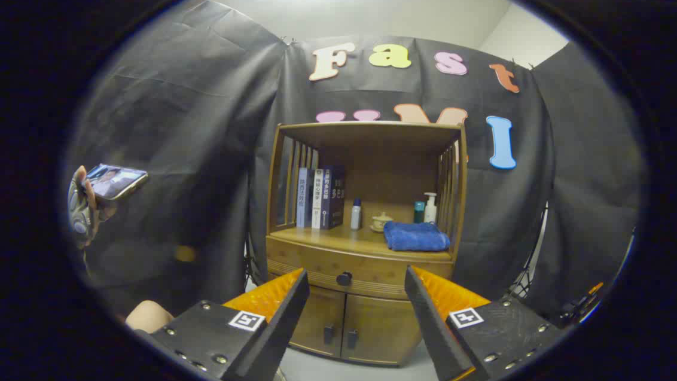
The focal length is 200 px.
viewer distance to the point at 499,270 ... 0.678 metres
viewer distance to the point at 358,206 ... 0.754 metres
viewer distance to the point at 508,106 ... 0.660 metres
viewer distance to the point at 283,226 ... 0.653 metres
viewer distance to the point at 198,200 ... 0.617 metres
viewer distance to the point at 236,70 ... 0.674 metres
